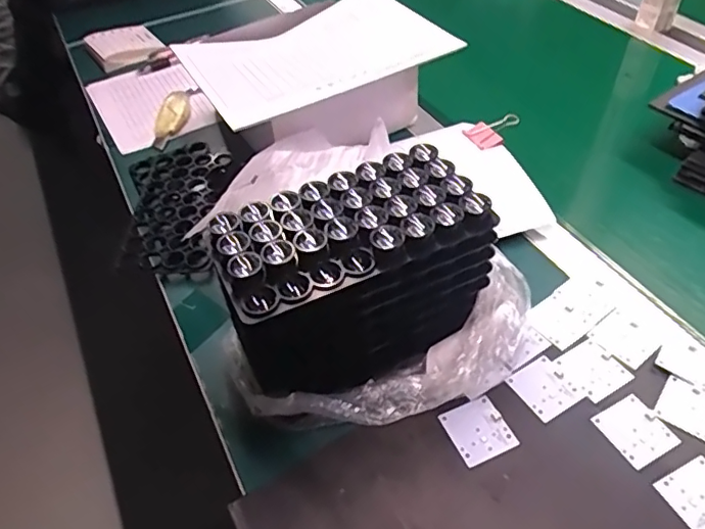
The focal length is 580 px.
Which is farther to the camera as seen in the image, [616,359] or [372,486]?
[616,359]

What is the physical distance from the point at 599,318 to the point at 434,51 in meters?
0.336

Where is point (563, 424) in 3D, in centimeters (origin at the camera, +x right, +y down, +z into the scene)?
(16.2, 12.3, 44.8)

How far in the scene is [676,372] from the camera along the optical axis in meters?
0.469

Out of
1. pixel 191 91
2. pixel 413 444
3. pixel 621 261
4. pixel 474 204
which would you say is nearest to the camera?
pixel 474 204

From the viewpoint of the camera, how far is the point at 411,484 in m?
0.427

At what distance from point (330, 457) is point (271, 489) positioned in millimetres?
50

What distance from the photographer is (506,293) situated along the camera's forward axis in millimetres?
479

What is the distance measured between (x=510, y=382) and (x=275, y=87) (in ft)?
1.280

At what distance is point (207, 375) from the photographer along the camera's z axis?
19.95 inches

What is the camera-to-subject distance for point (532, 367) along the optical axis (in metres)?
0.483

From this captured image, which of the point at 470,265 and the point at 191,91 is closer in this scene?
the point at 470,265

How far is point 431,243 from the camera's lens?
0.402 metres

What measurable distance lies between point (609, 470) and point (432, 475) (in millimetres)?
127

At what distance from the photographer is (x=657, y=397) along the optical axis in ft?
1.495

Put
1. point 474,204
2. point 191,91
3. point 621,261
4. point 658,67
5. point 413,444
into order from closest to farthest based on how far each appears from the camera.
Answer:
point 474,204
point 413,444
point 621,261
point 191,91
point 658,67

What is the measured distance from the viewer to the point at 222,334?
0.524 metres

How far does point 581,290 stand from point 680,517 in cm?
19.9

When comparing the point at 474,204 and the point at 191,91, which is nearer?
the point at 474,204

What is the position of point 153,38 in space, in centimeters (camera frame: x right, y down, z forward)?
(-28.0, -31.9, 82.5)

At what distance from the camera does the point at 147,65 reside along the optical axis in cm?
81.5

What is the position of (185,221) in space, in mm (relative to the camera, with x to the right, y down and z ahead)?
(-176, -46, 618)

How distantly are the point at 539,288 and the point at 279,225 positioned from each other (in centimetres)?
25.4
